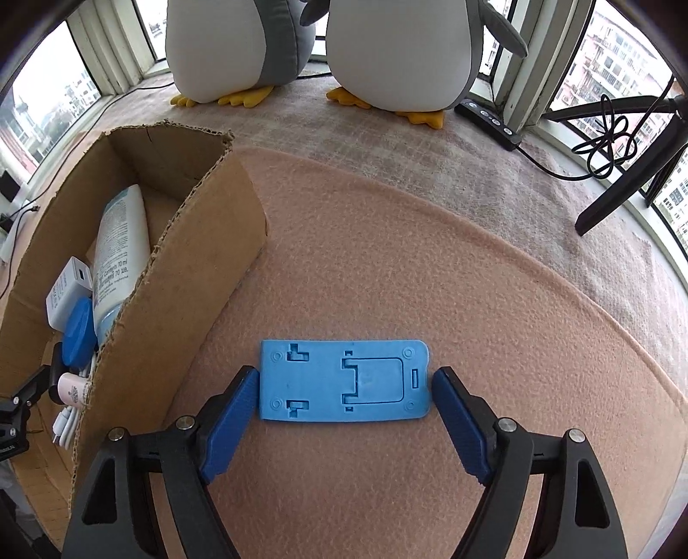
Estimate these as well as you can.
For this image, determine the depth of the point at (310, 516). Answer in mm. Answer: 94 millimeters
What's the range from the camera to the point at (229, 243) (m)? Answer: 0.101 meters
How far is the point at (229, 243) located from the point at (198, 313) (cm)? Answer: 3.3 centimeters
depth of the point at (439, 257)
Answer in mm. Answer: 135 millimeters
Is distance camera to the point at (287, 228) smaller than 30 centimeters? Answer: yes
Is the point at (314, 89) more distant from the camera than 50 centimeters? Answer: no
